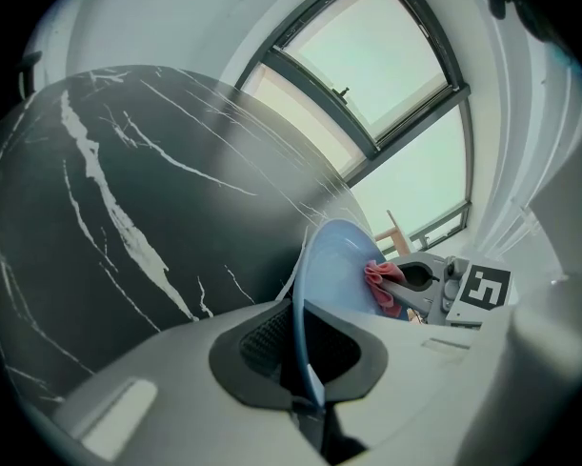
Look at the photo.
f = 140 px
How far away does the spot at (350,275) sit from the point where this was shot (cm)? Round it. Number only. 18
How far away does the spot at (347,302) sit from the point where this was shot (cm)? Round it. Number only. 15
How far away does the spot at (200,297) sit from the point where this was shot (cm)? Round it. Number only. 8
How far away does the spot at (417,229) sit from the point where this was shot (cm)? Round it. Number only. 167
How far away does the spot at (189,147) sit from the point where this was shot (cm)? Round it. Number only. 12
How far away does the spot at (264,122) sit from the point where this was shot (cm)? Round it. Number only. 30
